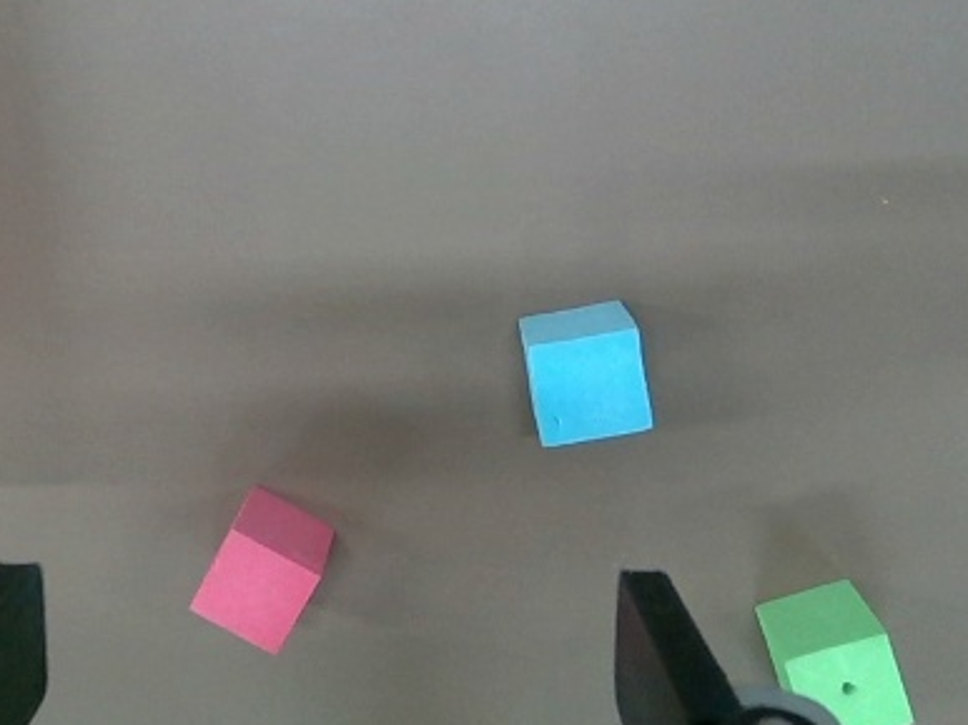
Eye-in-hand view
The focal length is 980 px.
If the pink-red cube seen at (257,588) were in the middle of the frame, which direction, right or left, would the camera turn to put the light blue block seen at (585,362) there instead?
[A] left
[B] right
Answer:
B
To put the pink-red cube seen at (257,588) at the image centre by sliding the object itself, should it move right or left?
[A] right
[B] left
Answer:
A
